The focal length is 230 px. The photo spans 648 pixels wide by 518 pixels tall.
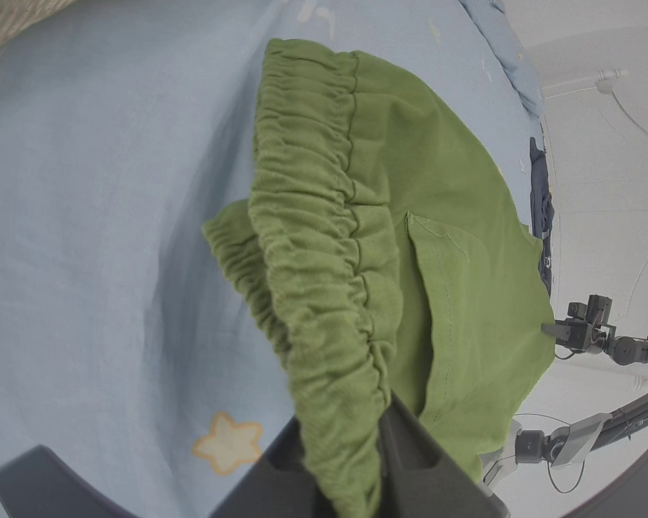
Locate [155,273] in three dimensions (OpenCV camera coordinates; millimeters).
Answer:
(-65, 5, 76)

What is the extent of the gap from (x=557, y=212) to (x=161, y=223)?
3.918 feet

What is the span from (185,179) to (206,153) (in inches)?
0.54

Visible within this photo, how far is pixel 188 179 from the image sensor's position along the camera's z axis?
0.082 m

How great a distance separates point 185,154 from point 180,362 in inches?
3.35

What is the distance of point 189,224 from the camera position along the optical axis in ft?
0.275

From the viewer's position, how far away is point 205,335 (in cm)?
9.0

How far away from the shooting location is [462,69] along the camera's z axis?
0.226m

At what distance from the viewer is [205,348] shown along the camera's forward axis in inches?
3.56

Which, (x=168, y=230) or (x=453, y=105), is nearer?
(x=168, y=230)

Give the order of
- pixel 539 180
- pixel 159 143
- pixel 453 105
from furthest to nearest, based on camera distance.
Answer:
1. pixel 539 180
2. pixel 453 105
3. pixel 159 143

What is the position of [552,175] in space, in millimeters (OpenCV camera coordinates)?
(999, -391, 671)

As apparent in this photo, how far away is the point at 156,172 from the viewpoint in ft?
0.245

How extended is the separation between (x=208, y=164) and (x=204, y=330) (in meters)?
0.069

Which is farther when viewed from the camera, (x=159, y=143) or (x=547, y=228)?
(x=547, y=228)

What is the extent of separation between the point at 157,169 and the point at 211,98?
39 mm

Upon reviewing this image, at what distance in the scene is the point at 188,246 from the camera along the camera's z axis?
0.085 meters

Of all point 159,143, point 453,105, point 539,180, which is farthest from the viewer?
point 539,180

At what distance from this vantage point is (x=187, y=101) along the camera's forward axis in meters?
0.077

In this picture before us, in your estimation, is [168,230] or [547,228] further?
[547,228]

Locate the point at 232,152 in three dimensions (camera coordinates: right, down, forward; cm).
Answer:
(-4.1, -4.6, 9.2)

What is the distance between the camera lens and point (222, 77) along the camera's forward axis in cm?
8.3
